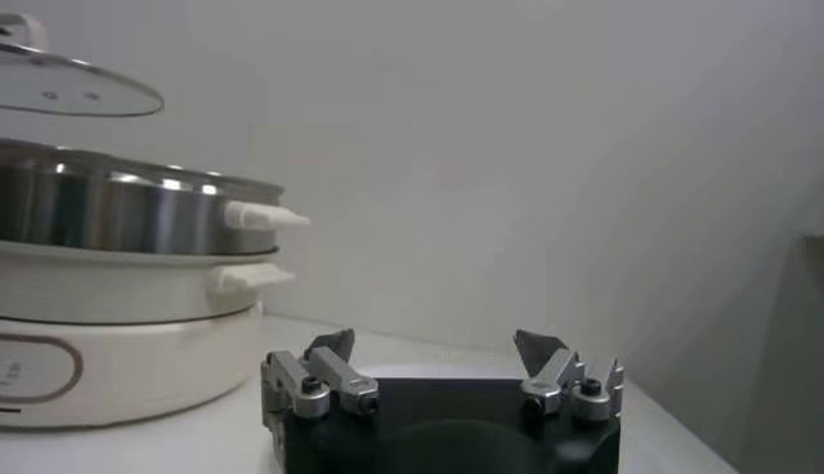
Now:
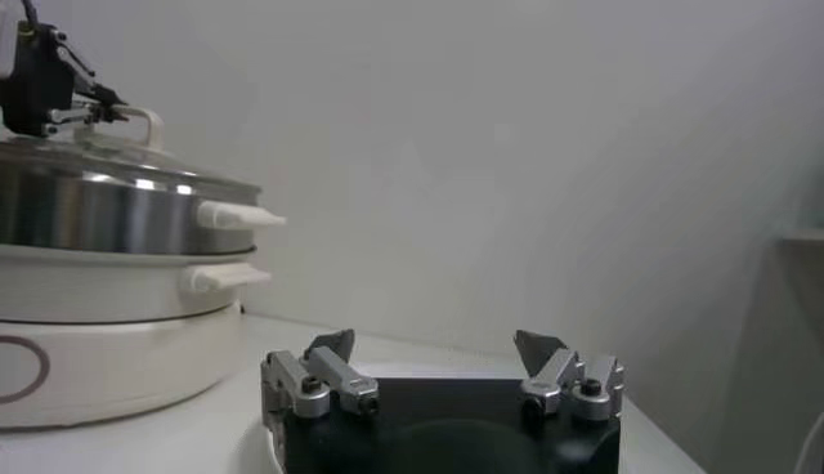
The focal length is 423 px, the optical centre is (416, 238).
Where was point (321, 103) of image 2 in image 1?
[337, 103]
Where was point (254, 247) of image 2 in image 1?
[276, 248]
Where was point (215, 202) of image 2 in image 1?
[242, 202]
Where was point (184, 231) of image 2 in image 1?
[210, 231]
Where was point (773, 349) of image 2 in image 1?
[801, 347]
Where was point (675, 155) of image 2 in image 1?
[697, 149]
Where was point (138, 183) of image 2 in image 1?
[165, 183]
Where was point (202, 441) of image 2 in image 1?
[231, 440]
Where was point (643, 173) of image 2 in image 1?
[664, 168]
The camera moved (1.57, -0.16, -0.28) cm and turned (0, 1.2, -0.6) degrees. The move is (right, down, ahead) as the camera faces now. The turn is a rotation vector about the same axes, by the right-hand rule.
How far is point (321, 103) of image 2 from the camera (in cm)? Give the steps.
Same point in image 1: (337, 103)
Lens distortion: small
Without the rotation = (337, 103) rotated by (0, -1.2, 0.6) degrees = (329, 102)
Shift in x = 329 - 321 = 8 px, too small to triangulate
Estimated depth ≈ 73.2 cm
